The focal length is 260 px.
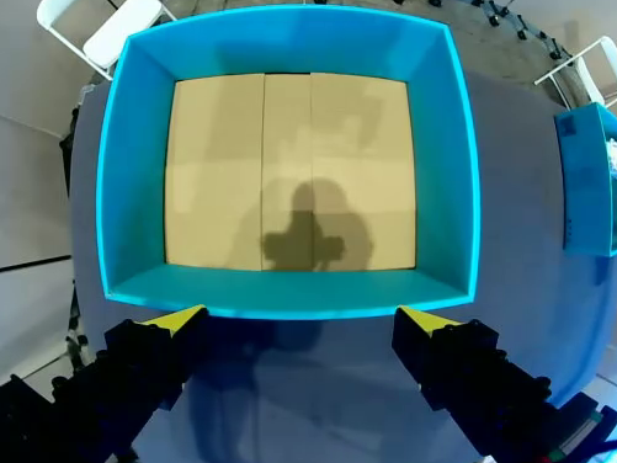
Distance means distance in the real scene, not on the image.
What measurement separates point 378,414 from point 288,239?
1.171ft

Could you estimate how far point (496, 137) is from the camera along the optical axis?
343 mm

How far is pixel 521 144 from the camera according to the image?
34.5 cm

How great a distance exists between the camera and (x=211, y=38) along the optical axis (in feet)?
0.73

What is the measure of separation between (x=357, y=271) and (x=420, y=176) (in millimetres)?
153

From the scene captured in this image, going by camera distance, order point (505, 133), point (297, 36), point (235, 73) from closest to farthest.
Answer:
point (297, 36) < point (235, 73) < point (505, 133)

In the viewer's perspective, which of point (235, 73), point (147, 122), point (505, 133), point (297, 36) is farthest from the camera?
point (505, 133)

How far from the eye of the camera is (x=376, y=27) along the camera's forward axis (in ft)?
0.69

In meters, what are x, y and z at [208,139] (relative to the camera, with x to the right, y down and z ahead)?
(-0.139, -0.126, 0.327)

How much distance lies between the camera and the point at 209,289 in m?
0.26

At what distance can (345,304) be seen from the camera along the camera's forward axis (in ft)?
0.73

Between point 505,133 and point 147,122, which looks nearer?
point 147,122

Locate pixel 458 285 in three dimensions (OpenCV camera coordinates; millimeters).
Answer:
(155, 58, 234)

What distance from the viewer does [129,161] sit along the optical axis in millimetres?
242

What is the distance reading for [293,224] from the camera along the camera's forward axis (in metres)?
0.34

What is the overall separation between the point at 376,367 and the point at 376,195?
0.27m

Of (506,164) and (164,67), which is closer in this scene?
(164,67)

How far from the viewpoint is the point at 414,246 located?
0.35 m

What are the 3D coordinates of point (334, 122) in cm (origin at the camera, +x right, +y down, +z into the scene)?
(3.6, -14.7, 33.0)

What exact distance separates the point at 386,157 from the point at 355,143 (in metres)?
0.05

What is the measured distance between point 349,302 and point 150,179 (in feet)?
0.93

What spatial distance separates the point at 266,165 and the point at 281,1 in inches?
53.62

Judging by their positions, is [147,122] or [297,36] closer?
[297,36]
